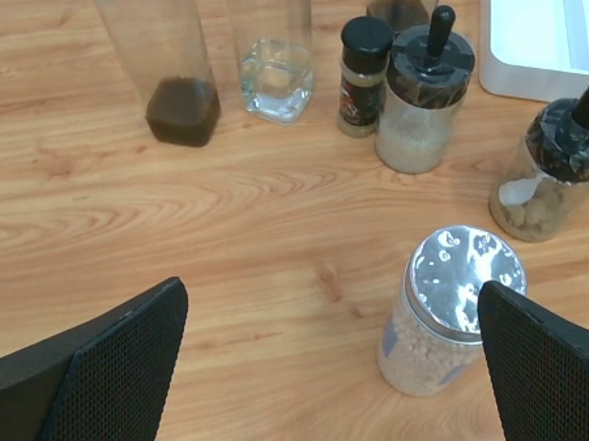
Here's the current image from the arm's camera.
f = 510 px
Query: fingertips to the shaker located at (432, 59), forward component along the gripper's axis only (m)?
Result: 0.244 m
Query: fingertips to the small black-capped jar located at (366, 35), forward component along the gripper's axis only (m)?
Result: 0.275 m
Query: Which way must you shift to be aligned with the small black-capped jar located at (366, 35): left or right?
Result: right
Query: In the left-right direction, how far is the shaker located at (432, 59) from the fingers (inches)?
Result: right: 2.7 in
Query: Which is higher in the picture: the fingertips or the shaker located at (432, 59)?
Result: the shaker located at (432, 59)
